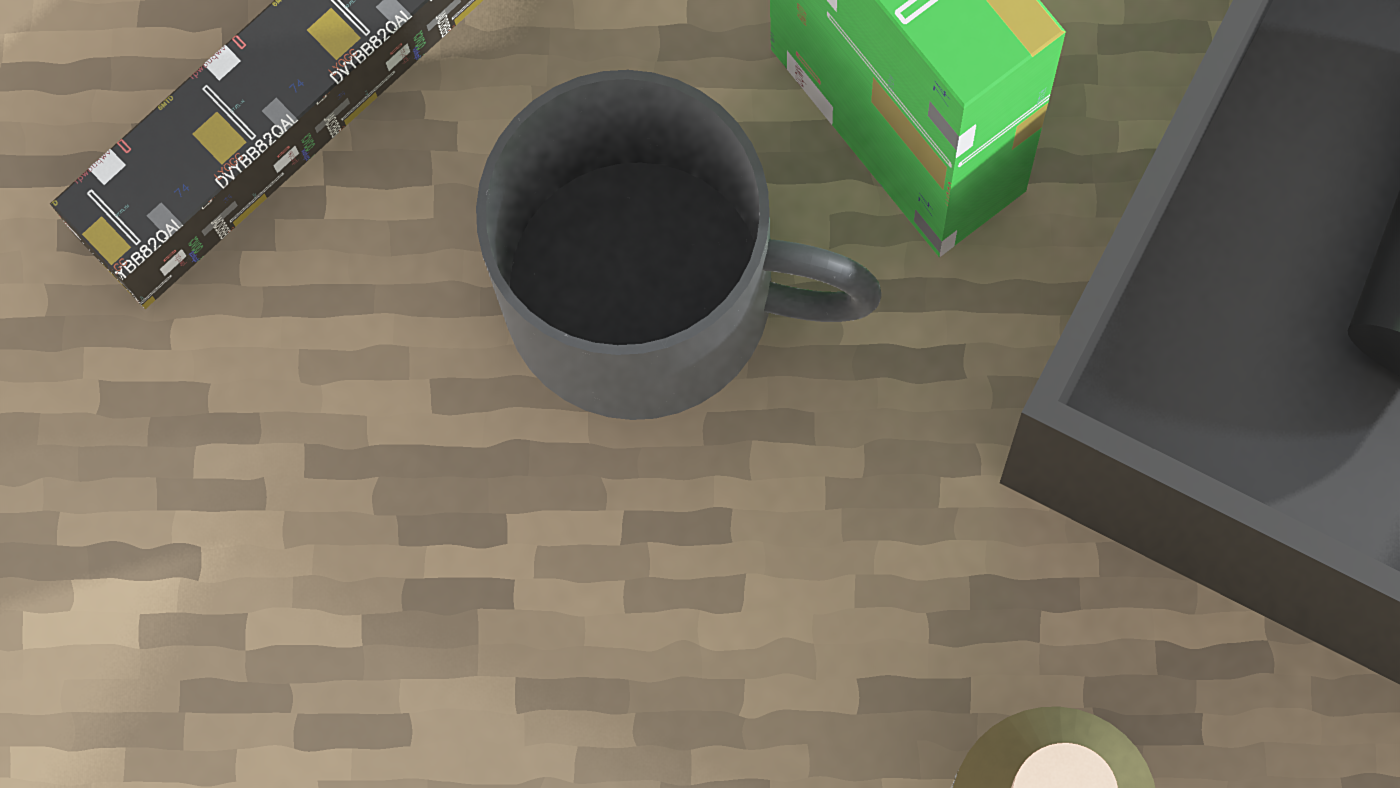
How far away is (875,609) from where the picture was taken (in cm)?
120.7

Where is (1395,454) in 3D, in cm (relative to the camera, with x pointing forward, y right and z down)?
(121.0, 22.8, 2.0)

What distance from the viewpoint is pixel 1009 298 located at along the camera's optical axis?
48.29 inches

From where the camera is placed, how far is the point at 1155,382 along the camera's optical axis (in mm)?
1217

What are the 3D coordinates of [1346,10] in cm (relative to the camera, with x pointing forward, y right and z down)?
(124.0, 21.7, -12.9)

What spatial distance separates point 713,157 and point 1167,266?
0.158m

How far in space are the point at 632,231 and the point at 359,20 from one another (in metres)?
0.114

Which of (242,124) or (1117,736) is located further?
(242,124)

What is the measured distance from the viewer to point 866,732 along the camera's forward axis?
1199 mm

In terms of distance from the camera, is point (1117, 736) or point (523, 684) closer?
point (1117, 736)

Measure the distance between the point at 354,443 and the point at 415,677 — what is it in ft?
0.265

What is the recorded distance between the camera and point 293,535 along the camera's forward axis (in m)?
1.217

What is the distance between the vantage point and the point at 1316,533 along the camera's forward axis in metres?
1.087

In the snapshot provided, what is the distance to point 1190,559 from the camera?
3.859 feet

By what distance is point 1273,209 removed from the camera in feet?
4.026

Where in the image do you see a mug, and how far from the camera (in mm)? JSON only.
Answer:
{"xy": [642, 245], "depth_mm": 1229}
